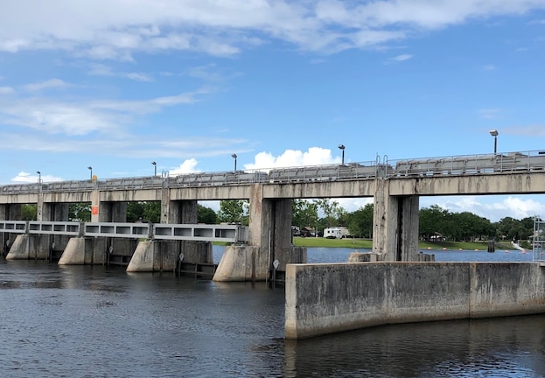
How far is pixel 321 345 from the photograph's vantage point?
2857 cm

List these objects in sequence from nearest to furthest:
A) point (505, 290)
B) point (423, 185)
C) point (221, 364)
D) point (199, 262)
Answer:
1. point (221, 364)
2. point (505, 290)
3. point (423, 185)
4. point (199, 262)

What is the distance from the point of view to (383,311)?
34.2 meters

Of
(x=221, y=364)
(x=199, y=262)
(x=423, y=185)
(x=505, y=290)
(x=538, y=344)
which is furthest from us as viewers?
(x=199, y=262)

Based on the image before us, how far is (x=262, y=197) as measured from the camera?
6138 centimetres

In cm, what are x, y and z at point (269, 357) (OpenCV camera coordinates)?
(-11, 635, 2607)

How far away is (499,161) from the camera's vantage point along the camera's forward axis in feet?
147

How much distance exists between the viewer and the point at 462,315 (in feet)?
124

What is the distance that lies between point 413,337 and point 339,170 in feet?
83.6

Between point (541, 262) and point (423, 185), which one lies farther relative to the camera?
point (423, 185)

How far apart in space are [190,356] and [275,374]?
4198mm

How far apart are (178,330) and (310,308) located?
21.9 ft

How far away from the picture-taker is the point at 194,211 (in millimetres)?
75137

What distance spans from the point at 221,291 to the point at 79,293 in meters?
10.4

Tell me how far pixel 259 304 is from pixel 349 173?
612 inches

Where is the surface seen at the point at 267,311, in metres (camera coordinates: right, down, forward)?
(-0.32, 7.10, 40.00)

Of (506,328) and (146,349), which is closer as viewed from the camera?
(146,349)

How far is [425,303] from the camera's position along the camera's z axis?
36.2 metres

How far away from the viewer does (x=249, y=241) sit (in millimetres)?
61819

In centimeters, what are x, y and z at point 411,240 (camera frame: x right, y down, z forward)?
(1003, 374, 5092)

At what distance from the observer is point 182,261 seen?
2721 inches

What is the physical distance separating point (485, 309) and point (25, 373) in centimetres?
2576

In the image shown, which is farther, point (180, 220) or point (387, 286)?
point (180, 220)
